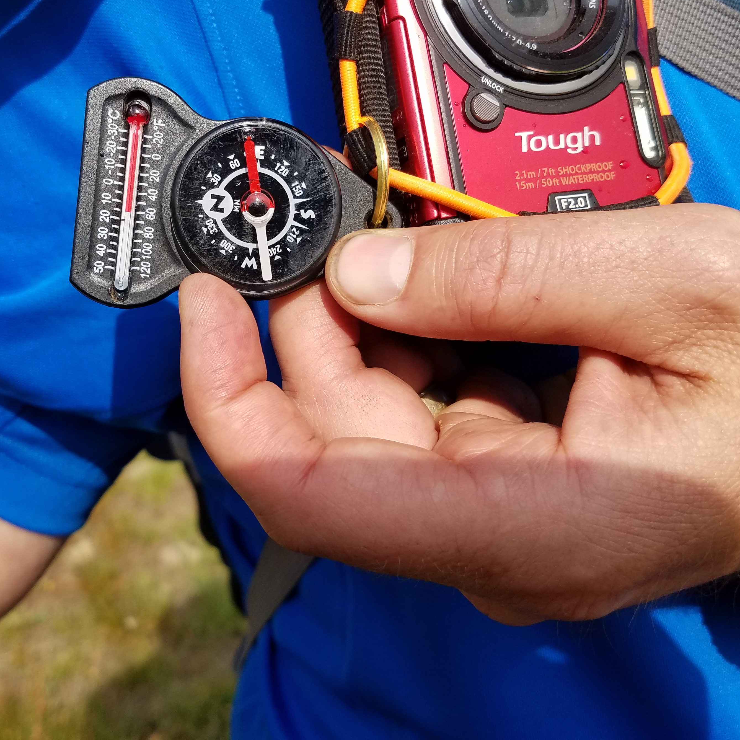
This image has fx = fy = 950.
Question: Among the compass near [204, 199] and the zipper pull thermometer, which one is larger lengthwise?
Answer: compass

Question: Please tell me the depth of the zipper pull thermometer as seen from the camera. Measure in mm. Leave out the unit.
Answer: 177

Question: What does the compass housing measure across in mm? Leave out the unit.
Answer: 32

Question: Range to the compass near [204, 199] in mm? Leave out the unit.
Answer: 178

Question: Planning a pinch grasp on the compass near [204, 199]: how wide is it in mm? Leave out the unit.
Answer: 32

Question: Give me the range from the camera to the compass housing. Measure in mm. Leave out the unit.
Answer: 179

